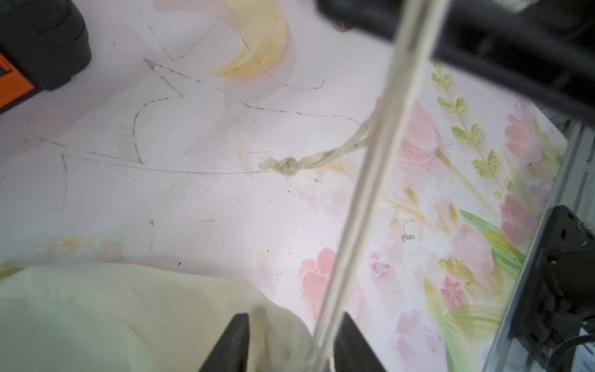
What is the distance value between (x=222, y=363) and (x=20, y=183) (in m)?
0.221

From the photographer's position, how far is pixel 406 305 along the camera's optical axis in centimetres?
23.9

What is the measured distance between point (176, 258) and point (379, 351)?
0.641 feet

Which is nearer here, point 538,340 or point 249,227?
point 249,227

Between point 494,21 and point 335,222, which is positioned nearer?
point 494,21

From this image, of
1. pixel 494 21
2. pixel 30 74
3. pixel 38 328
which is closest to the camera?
pixel 494 21

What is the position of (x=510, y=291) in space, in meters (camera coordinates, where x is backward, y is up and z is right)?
(-0.283, -0.115, 0.248)

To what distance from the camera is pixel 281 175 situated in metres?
0.240

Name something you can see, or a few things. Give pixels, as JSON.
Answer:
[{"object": "cord", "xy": [371, 190]}]

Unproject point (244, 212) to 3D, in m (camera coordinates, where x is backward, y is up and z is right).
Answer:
(-0.218, -0.023, -0.049)

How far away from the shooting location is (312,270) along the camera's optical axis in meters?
0.221

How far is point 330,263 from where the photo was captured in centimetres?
22.8

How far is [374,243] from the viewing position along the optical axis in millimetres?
249

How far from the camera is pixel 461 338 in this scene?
0.807 feet

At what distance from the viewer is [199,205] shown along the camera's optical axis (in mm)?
208

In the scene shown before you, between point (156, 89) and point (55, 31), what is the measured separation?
0.237 ft

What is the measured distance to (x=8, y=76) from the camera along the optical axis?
0.520 ft

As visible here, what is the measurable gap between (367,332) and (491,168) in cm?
27.5
